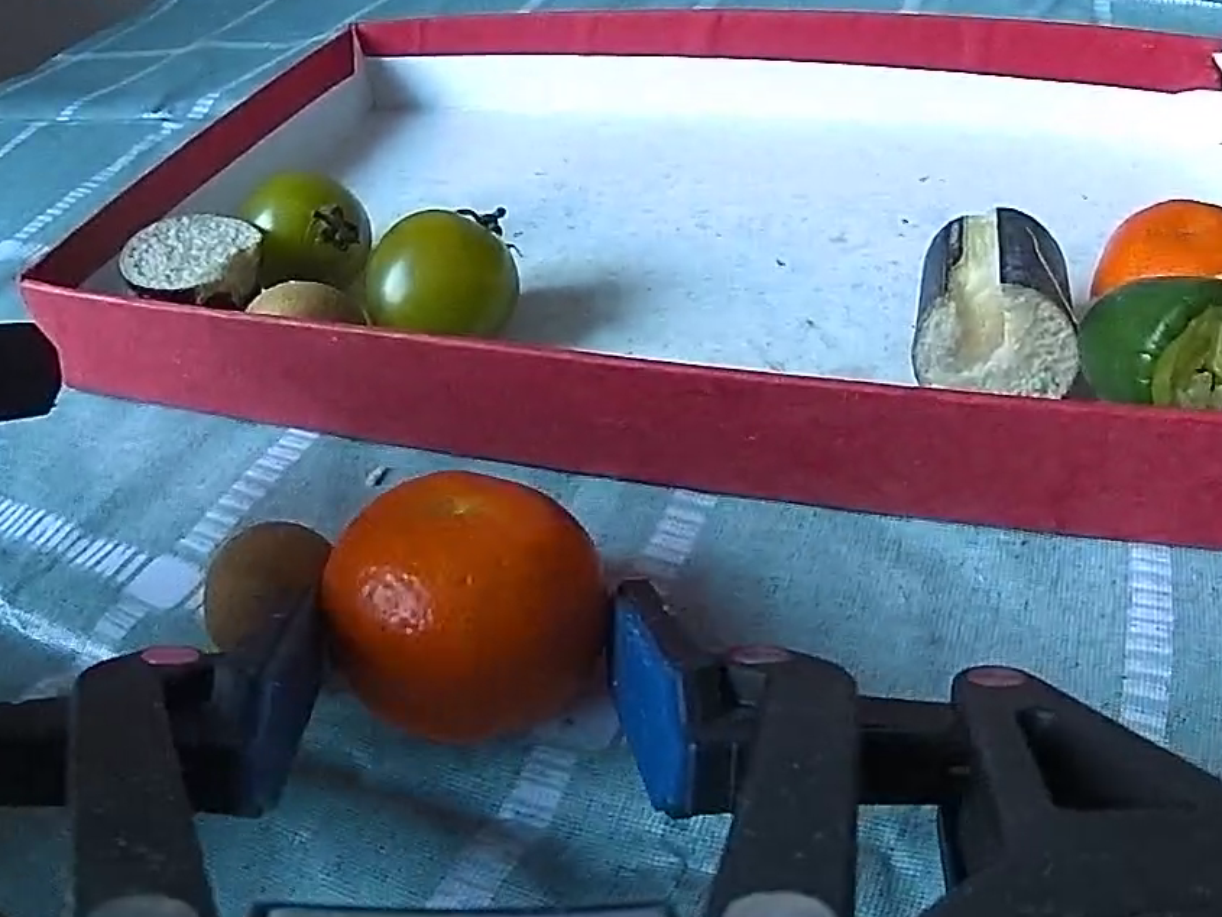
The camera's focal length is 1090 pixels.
If you ran a tape measure from the lens to each object, which of the green tomato at (446,274) or the orange fruit at (462,593) would give the larger reading?
1) the orange fruit
2) the green tomato
2) the green tomato
Of the statements the orange fruit at (462,593) is nearer or the green tomato at (446,274) is nearer, regarding closeness to the lens, which one is an error?
1) the green tomato is nearer
2) the orange fruit is nearer
1) the green tomato is nearer
Using screen coordinates where y increases downward, is the dy needed to move a cursor from the orange fruit at (462,593) to the green tomato at (446,274) positive or negative?
1) positive
2) negative
2) negative
